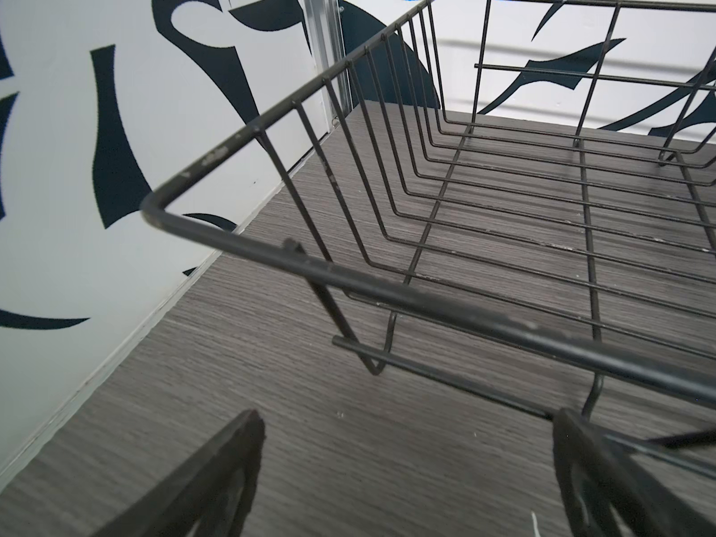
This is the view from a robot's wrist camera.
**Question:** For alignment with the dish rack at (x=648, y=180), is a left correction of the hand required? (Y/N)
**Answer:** N

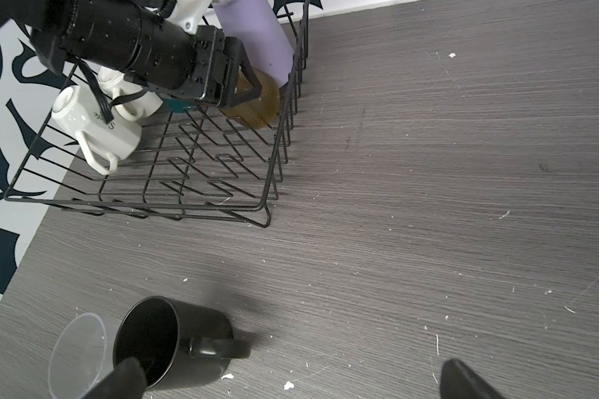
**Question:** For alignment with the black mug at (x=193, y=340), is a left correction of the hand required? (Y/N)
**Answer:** Y

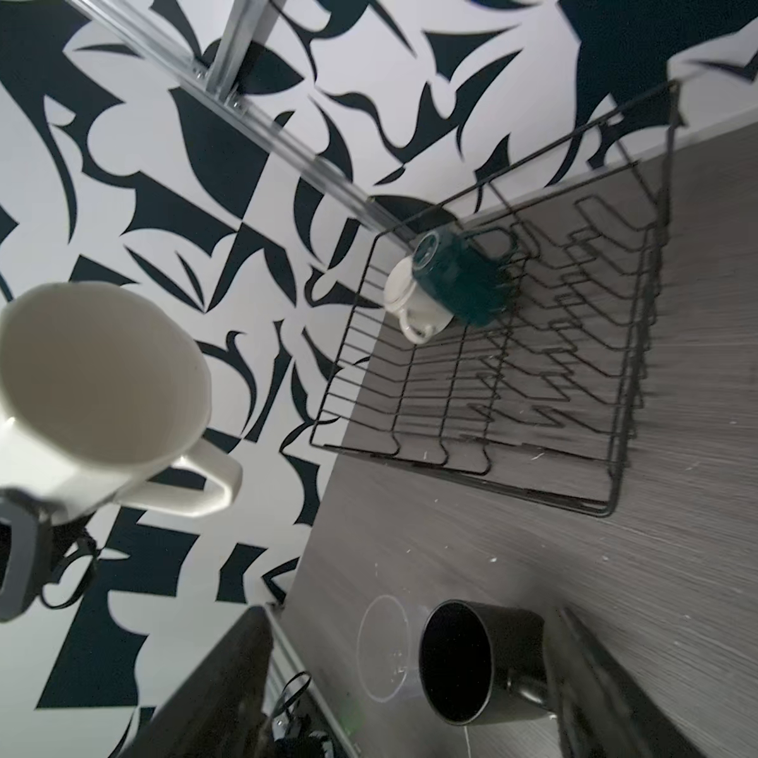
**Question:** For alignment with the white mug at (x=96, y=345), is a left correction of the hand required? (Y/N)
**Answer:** Y

